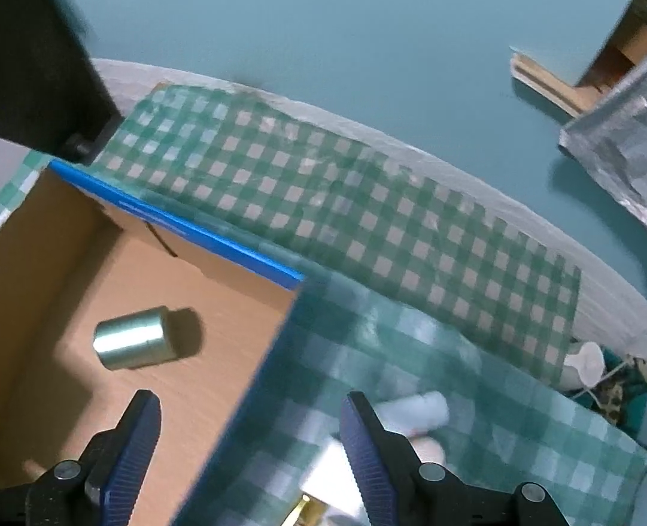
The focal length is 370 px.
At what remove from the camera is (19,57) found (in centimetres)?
57.7

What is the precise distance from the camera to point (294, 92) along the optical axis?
2.475 feet

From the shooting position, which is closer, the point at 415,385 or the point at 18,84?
the point at 415,385

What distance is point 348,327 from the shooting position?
319 mm

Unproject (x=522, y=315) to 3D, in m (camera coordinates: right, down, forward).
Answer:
(0.434, 0.097, 0.710)

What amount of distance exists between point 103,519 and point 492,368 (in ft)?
1.121

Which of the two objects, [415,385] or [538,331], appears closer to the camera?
[415,385]

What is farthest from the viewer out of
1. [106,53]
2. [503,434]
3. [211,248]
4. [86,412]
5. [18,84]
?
[106,53]

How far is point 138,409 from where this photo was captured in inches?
3.43

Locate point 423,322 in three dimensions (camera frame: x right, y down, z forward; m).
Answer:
(0.093, 0.051, 0.327)

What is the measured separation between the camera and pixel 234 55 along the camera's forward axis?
703 mm

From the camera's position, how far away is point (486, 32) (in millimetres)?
440

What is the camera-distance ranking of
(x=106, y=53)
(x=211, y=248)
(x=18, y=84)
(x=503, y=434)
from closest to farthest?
(x=211, y=248) < (x=503, y=434) < (x=18, y=84) < (x=106, y=53)

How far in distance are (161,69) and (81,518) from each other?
3.311ft

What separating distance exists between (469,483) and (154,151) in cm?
86.3

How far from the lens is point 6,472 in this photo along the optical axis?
8.93 inches

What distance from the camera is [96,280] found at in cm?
31.1

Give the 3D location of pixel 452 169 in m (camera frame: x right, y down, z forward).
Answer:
(0.283, -0.202, 0.748)

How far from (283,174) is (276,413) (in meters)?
0.576

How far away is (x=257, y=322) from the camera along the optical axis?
12.29 inches

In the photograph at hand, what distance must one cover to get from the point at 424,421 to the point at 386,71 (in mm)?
578

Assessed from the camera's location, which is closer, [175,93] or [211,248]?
[211,248]

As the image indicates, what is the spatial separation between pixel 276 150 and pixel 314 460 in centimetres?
66.1
